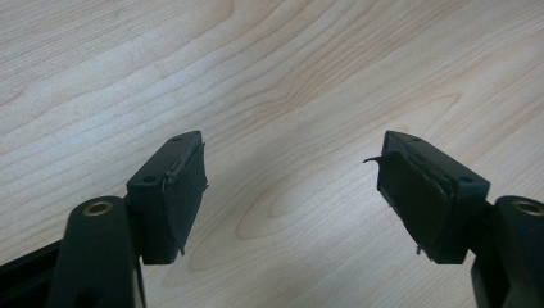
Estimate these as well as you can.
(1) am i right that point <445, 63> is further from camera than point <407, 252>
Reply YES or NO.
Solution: YES
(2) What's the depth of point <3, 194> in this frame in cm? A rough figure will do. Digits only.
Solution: 14
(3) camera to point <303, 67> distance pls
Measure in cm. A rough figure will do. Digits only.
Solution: 18
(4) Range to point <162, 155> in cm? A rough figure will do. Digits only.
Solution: 9
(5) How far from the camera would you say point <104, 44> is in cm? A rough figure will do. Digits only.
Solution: 16
